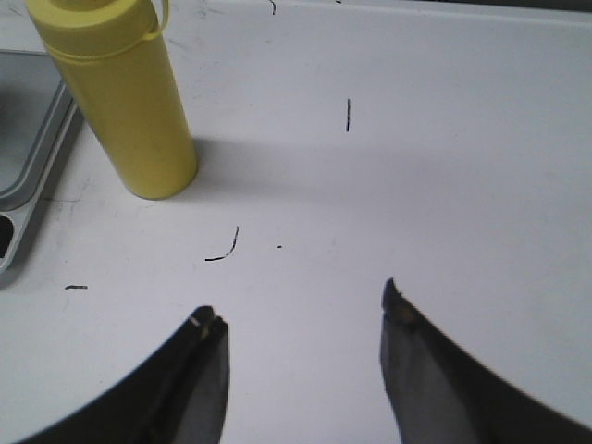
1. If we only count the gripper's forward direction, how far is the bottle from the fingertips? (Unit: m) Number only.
0.153
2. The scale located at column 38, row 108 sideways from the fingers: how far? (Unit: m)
0.204 to the left
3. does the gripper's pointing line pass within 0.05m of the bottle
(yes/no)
No.
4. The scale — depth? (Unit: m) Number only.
0.360
